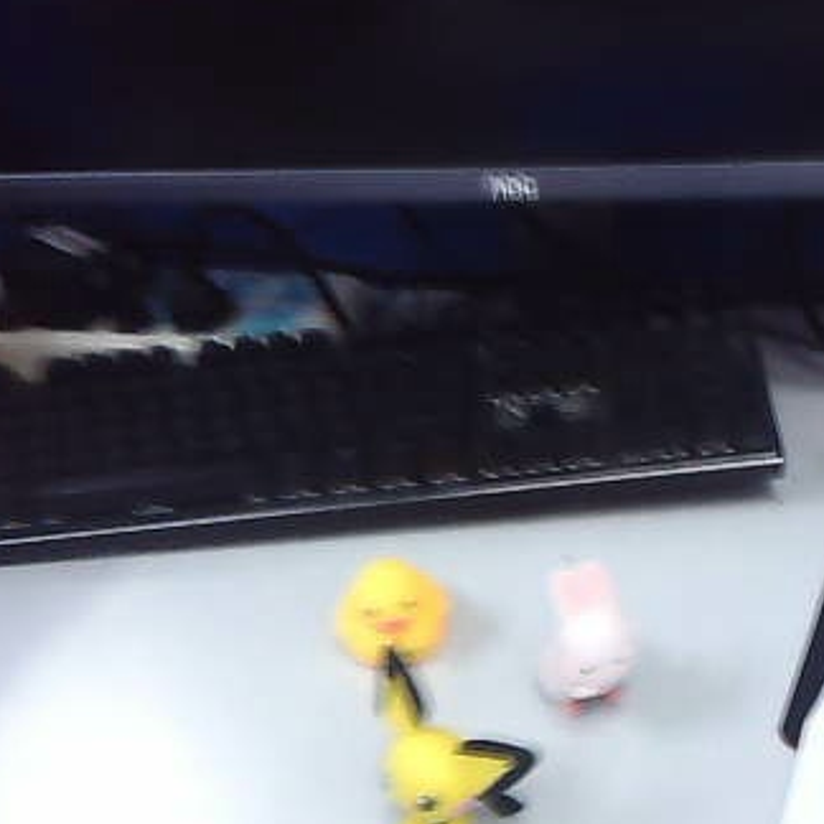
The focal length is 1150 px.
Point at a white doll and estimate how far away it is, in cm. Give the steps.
Pixel: (588, 637)
Edges: (554, 633), (635, 640)
Size in pixels = √((635 − 554)² + (640 − 633)²) = 81 px
Physical size ≈ 2.9 cm
Depth = focal length × physical size / size in pixels = 1150 × 2.9 / 81 = 41.2 cm
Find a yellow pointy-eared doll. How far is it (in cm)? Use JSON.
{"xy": [436, 782], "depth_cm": 36.7}
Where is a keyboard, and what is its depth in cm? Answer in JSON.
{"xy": [334, 433], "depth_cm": 55.0}
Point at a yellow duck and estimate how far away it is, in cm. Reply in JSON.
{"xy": [392, 609], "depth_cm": 45.5}
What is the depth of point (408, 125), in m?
0.528
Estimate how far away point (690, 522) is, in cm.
52.9
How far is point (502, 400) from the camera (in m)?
0.561
